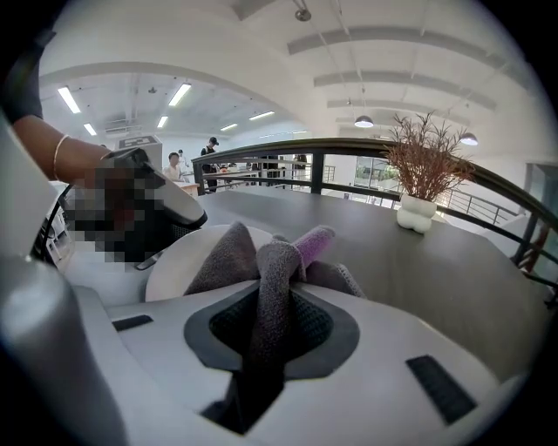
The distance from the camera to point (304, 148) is 2 feet.
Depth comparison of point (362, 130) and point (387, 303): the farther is point (362, 130).
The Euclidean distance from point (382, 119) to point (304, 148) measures 20 feet.
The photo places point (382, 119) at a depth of 12 feet.
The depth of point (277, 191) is 2 feet.
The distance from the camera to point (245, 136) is 19 feet.
